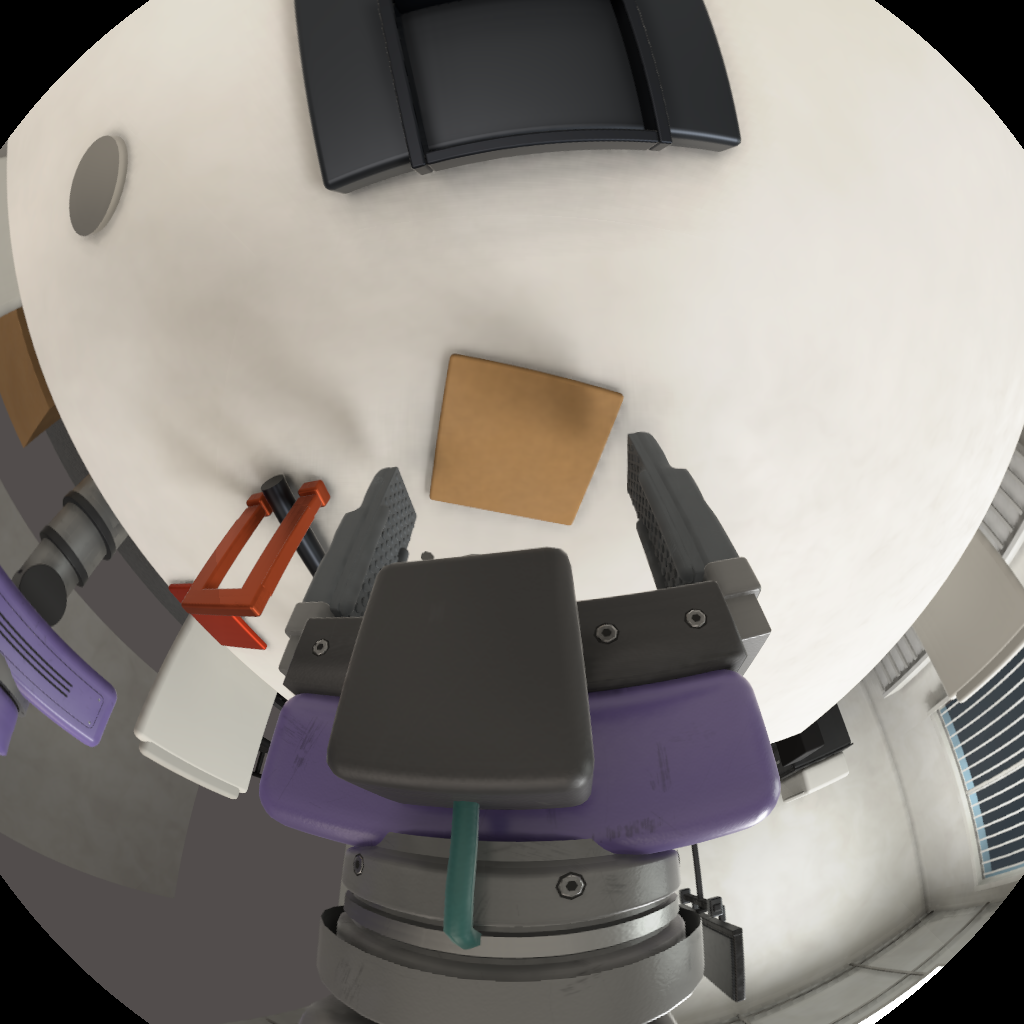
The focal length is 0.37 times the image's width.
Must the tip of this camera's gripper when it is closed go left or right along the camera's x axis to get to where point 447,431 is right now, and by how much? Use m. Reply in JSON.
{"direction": "left", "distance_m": 0.031}

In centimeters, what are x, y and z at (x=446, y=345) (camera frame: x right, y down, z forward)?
(-2.8, -7.2, 15.2)

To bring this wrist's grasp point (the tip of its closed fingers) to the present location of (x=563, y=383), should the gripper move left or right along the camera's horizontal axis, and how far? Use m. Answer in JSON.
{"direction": "right", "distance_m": 0.021}

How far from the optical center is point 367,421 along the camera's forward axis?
0.174 metres

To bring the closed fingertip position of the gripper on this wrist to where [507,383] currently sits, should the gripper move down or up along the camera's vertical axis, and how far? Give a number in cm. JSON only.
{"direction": "up", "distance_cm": 4.1}

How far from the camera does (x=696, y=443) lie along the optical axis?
7.06 inches

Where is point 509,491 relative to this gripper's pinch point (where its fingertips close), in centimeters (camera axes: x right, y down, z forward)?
(-0.2, 0.4, 3.7)

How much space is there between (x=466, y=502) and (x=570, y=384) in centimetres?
8.2

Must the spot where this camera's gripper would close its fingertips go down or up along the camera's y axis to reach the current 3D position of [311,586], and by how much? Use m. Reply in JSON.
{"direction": "down", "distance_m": 0.038}

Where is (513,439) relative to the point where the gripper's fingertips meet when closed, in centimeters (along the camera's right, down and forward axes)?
(0.0, -1.9, 1.8)

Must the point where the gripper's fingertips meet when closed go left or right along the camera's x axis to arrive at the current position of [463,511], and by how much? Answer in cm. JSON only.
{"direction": "left", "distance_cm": 2.8}

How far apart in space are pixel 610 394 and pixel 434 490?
0.328 feet

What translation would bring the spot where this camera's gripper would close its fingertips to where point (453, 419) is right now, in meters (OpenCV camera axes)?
(-0.028, -0.028, 0.011)

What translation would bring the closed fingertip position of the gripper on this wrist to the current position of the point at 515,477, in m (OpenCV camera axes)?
(0.001, -0.002, 0.031)

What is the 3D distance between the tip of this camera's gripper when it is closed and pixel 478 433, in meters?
0.032

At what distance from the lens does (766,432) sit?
17.2cm

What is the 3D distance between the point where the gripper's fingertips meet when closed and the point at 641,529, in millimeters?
57

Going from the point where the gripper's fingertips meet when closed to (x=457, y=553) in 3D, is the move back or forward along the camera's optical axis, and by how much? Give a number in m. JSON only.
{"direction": "forward", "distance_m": 0.072}

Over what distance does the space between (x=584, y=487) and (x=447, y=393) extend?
0.083 metres

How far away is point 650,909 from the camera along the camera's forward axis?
0.099 feet
